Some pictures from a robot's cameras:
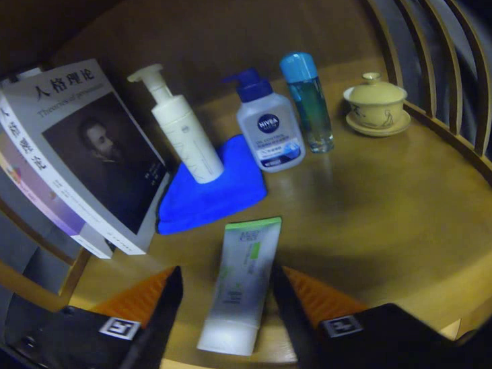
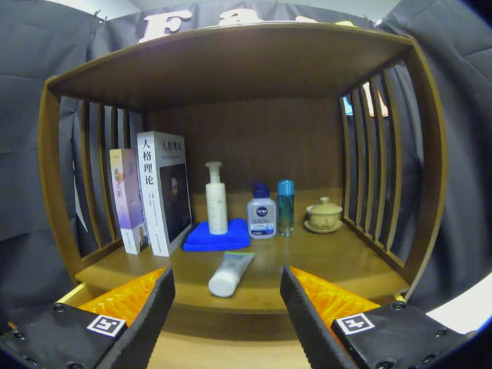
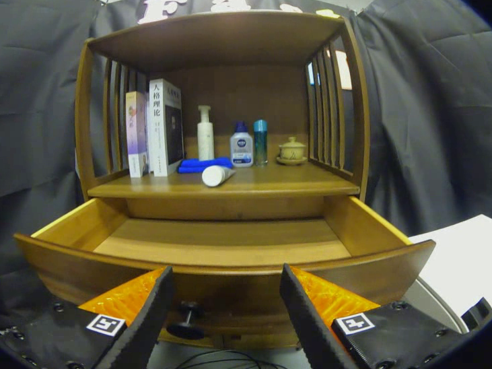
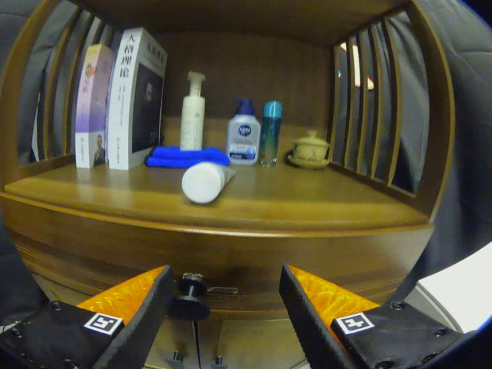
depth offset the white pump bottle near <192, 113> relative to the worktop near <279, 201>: 5.5 inches
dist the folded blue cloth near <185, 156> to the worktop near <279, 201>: 7.1 inches
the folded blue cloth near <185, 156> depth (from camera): 12.8 inches
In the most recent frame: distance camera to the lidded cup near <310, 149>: 15.5 inches
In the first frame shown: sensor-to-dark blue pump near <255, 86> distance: 7.4 inches
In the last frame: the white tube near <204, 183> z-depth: 7.3 inches
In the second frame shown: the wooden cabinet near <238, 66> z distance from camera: 11.8 inches
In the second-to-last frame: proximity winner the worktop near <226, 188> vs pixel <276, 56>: The worktop near <226, 188>
